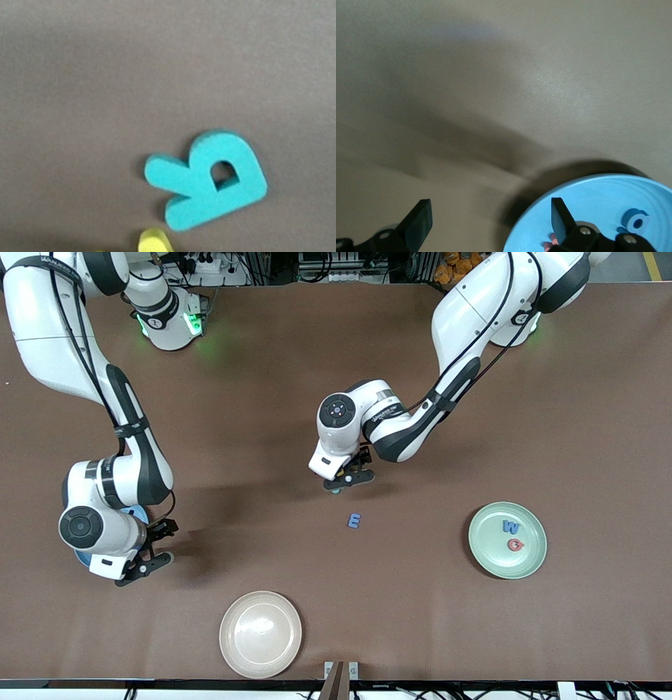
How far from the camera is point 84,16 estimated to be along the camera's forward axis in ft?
0.493

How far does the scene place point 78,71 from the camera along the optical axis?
15.3cm

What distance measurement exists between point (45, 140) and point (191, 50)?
0.056 meters

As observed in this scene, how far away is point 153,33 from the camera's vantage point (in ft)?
0.496

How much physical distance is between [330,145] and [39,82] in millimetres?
96

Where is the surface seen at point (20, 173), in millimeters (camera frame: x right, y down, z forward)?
(-49, 16, 159)

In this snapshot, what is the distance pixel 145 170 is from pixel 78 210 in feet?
0.095

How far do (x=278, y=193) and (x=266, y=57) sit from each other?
44 mm

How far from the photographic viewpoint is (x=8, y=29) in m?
0.151

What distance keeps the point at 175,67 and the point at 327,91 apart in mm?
49

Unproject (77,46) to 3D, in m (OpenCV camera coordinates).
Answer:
(-0.029, -0.025, 0.152)

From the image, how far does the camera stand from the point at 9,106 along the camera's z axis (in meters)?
0.155

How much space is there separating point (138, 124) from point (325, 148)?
61 mm

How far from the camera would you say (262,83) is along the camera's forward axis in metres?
0.154

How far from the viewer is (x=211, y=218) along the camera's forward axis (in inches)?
6.03

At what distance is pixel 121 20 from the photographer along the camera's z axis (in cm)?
15.0

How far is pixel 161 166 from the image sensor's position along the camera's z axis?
15.0 centimetres

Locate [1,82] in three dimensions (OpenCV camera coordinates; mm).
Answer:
(-54, -14, 153)
